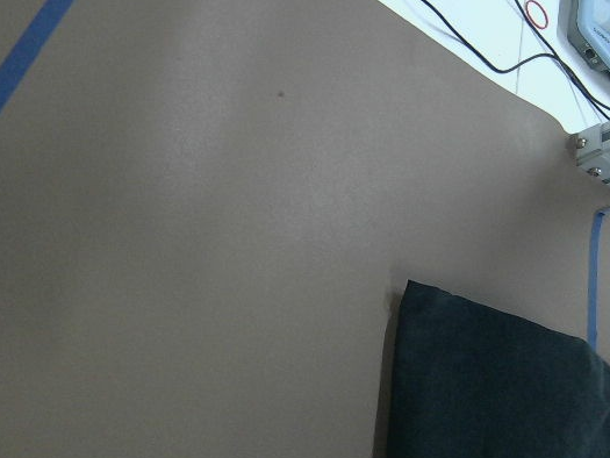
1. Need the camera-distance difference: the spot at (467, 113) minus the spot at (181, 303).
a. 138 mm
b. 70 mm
a
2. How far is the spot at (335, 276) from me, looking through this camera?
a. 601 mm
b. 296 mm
b
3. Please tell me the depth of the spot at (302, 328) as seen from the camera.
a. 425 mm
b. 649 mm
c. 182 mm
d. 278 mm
d
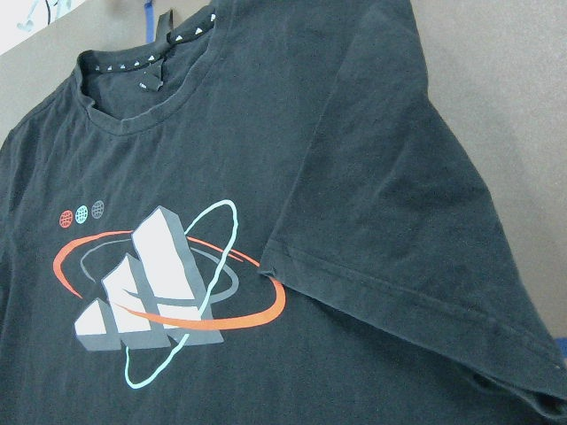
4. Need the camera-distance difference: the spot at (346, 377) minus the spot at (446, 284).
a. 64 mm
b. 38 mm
b
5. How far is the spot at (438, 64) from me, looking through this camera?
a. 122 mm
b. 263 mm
b
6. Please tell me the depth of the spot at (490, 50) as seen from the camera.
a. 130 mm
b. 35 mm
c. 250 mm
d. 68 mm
c
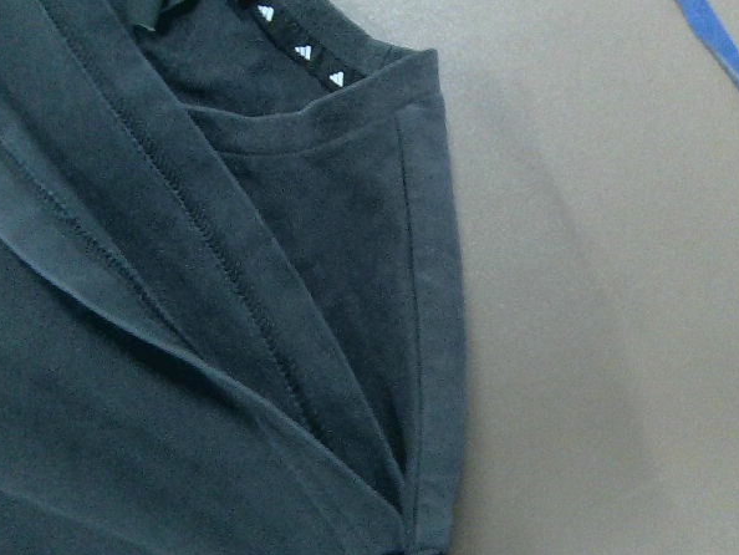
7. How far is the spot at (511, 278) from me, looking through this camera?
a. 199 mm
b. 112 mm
a
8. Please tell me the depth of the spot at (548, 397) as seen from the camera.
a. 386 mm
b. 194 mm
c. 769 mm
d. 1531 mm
b
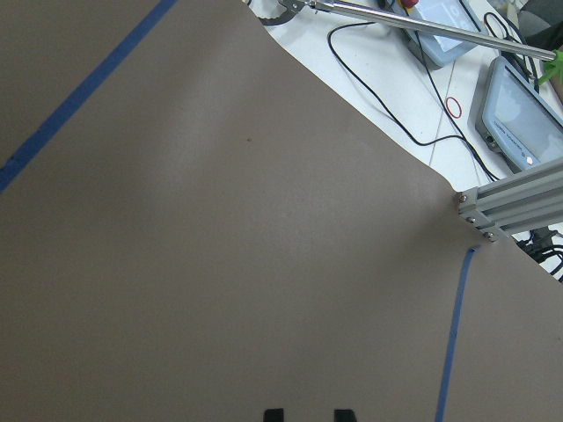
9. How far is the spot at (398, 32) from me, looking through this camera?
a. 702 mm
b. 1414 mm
a
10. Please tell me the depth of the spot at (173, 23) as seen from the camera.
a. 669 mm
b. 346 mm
b
